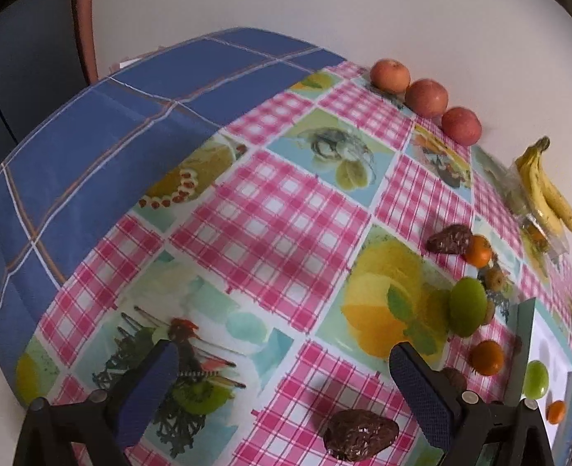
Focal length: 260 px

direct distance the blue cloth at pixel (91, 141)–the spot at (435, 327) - 15.6 inches
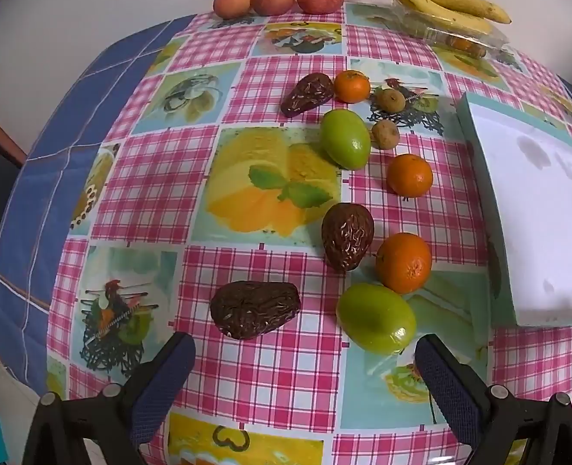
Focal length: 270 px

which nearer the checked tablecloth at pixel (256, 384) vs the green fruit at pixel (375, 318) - The green fruit
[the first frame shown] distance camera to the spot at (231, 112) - 10.3 inches
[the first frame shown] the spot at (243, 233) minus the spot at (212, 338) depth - 1.6 inches
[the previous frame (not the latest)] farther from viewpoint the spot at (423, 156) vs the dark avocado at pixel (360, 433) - The spot at (423, 156)
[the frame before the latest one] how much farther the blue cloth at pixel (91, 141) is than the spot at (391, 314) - 1.2 inches
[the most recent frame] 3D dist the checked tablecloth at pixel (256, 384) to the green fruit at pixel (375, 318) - 3.6 inches
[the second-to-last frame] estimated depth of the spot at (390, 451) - 4.8 inches
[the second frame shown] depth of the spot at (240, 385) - 6.1 inches
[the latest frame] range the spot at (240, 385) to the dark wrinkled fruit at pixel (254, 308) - 2.3 inches
